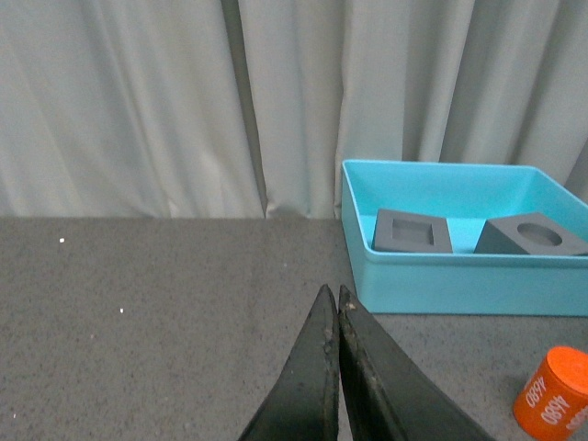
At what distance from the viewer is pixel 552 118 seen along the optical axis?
0.562 meters

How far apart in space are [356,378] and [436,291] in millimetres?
380

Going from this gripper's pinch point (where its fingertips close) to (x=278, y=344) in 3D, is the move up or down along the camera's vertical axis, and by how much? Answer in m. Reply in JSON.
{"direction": "down", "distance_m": 0.114}

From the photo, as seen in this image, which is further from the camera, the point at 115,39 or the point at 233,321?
the point at 115,39

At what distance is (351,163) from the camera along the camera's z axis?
581 millimetres

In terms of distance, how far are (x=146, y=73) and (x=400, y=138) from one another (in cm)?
37.6

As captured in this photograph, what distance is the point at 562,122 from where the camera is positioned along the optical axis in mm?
559

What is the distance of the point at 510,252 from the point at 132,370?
0.458 meters

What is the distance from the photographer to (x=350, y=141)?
1.830ft

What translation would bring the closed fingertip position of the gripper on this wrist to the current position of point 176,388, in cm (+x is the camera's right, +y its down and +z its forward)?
(-12.7, 14.3, 26.3)

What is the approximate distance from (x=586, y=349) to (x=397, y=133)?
361 mm

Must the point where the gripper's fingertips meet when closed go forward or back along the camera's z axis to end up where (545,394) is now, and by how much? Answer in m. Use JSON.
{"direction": "forward", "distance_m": 0.210}

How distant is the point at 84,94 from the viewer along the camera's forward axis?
504 millimetres

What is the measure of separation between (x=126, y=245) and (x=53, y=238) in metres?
0.120

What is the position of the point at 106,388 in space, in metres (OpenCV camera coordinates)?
(-0.187, 0.161, 0.363)

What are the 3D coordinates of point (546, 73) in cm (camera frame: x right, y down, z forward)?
(37.7, -22.9, 54.2)

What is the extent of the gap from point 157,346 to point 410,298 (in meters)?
0.293

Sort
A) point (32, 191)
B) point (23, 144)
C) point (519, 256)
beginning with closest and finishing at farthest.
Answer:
1. point (519, 256)
2. point (23, 144)
3. point (32, 191)

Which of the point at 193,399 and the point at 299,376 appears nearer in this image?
the point at 299,376

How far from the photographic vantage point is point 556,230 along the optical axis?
0.469 m

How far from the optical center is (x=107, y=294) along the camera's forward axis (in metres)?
0.471

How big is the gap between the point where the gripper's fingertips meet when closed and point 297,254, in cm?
45.0

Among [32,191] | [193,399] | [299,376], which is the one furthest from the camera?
[32,191]

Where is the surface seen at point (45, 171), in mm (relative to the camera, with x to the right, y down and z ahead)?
(-390, -87, 572)

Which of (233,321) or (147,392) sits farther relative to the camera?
(233,321)

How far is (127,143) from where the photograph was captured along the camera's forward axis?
0.558m

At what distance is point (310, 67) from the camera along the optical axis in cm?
50.4
